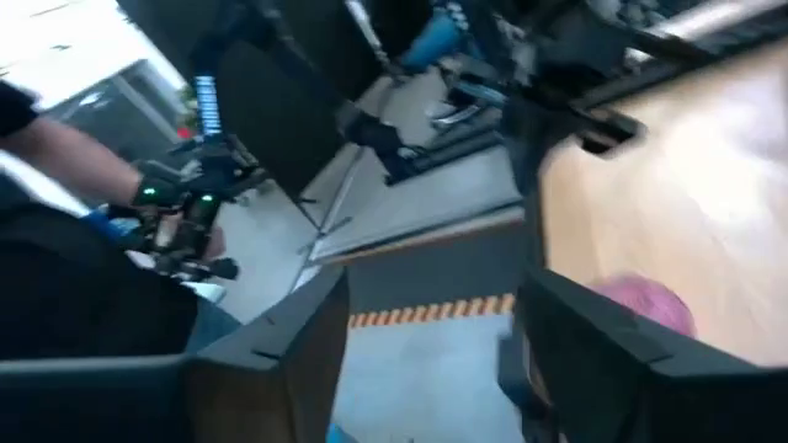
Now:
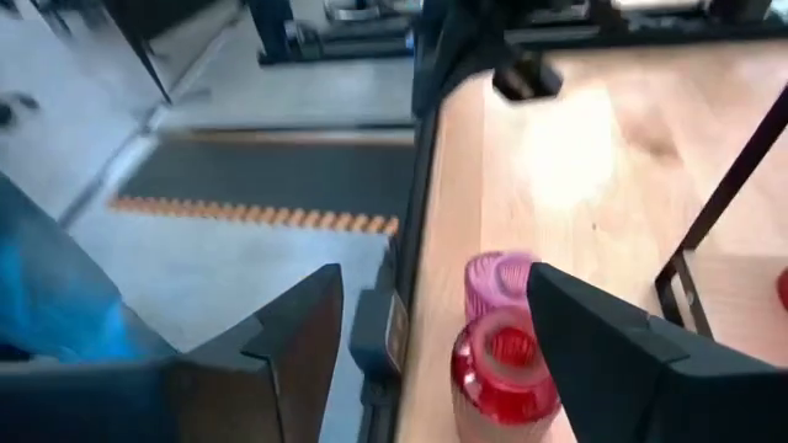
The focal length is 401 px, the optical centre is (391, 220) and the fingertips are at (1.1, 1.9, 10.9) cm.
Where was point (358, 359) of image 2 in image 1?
[513, 397]
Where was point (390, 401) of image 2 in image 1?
[550, 434]
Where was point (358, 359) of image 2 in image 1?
[513, 397]
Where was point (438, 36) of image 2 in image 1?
[518, 125]
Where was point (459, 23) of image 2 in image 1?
[531, 111]
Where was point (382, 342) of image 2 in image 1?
[524, 376]
